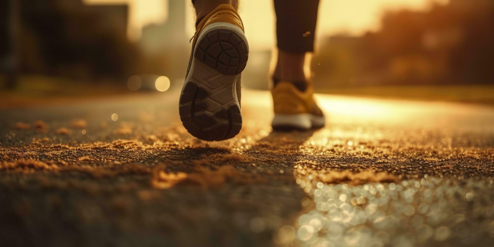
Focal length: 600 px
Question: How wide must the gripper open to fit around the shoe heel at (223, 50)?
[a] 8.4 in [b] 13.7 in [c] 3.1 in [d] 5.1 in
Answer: [c]

